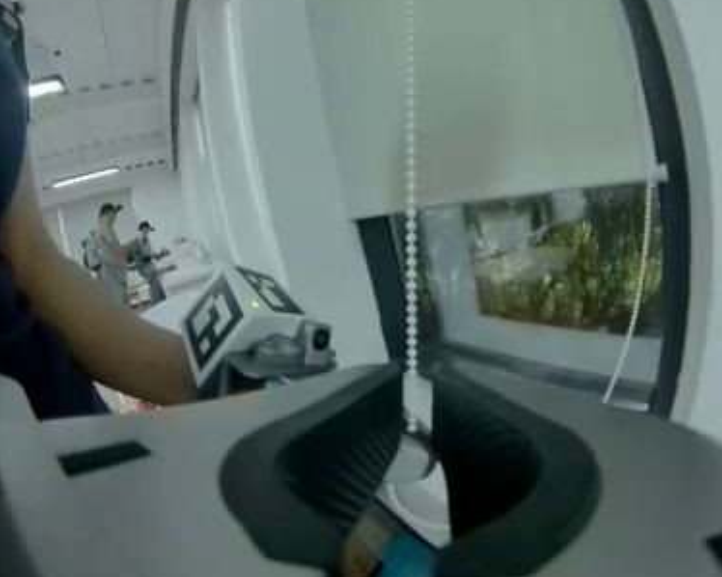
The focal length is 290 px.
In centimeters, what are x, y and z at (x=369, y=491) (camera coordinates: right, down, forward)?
(0.1, 7.2, 9.7)

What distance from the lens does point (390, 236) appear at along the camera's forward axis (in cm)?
92.0

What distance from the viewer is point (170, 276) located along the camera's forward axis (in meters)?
2.42

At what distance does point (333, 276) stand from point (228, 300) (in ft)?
2.11

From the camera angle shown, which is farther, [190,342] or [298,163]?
[298,163]

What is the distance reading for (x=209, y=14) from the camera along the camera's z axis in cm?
116.2

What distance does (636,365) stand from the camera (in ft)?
1.77

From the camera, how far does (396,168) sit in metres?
0.62

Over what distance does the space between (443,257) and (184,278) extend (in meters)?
2.19

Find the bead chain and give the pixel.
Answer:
(412, 226)

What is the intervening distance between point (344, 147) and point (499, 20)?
51.7 cm

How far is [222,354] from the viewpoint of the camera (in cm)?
18.2

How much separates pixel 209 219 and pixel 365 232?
2.42m

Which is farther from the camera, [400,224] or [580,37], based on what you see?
[400,224]

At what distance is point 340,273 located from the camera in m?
0.85

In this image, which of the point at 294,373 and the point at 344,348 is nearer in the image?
the point at 294,373

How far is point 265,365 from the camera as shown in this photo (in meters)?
0.19

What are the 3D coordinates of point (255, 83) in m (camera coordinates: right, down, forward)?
(-0.296, -0.508, 0.630)
